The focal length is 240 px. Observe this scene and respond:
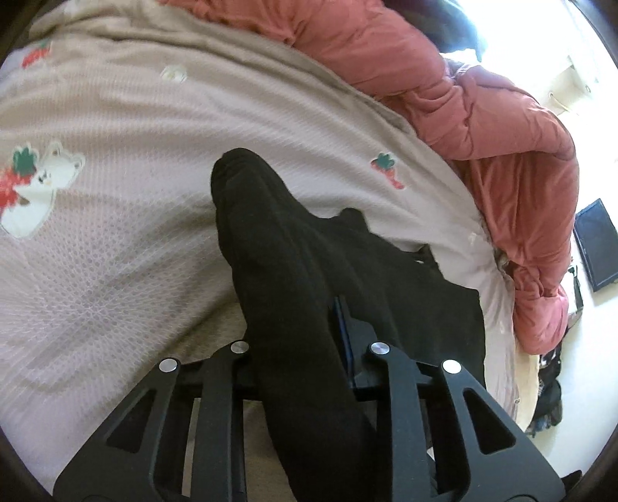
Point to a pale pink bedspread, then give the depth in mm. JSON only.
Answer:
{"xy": [115, 251], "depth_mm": 112}

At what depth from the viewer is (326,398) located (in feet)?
0.210

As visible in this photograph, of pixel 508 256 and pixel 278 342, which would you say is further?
pixel 508 256

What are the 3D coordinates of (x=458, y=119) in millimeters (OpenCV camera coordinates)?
(277, -235, 330)

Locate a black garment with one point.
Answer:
[270, 231]

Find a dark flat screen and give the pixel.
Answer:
[596,247]

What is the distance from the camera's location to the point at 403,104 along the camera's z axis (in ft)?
1.170

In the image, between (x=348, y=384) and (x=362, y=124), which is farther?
(x=362, y=124)

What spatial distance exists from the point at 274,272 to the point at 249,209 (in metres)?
0.041

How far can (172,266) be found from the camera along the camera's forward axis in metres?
0.133

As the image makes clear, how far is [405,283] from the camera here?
0.233 meters

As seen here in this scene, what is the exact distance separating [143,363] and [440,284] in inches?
12.58

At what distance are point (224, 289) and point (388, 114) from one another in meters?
0.373

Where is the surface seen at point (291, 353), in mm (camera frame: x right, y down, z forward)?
(-6, 36, 74)

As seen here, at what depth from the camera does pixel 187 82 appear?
18.9 cm

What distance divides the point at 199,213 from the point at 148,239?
4.1 cm

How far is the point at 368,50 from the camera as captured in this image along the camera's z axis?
26.3 centimetres

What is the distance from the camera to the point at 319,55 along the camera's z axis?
0.271 metres

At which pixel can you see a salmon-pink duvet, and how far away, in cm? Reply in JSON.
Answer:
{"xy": [482, 115], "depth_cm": 31.6}

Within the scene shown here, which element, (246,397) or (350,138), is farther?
(350,138)

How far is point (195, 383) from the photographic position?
0.212 ft
